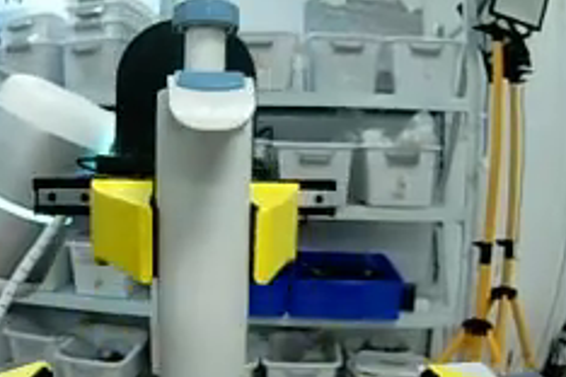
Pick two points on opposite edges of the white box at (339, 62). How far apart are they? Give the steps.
Actual span ≈ 26.3 cm
Edge pixels: (310, 62), (378, 62)
Span in pixels = 378 − 310 = 68 px
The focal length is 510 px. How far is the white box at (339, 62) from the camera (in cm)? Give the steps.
Depth = focal length × actual span ÷ span in pixels = 510 × 26.3 ÷ 68 = 197.2 cm
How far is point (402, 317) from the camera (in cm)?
185.3
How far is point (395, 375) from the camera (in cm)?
190.5
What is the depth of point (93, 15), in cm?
194.0
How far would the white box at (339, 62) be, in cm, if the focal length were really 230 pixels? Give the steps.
Depth = focal length × actual span ÷ span in pixels = 230 × 26.3 ÷ 68 = 89.0 cm
